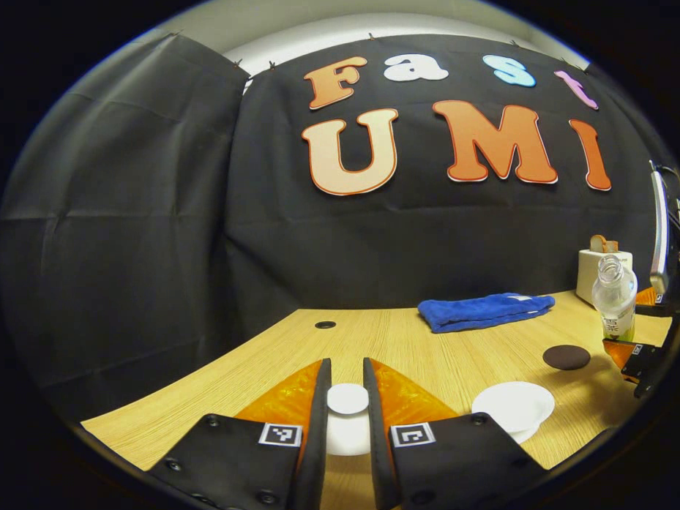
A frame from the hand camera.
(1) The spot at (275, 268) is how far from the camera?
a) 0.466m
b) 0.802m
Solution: b
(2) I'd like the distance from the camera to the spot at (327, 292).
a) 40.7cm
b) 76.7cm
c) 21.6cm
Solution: b
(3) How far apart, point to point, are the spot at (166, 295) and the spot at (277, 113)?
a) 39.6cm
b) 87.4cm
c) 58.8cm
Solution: b
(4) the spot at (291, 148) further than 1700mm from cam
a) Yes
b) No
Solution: b
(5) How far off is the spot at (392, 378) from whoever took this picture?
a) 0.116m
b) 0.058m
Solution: a
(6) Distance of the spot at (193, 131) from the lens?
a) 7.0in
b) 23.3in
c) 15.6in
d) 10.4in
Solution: b
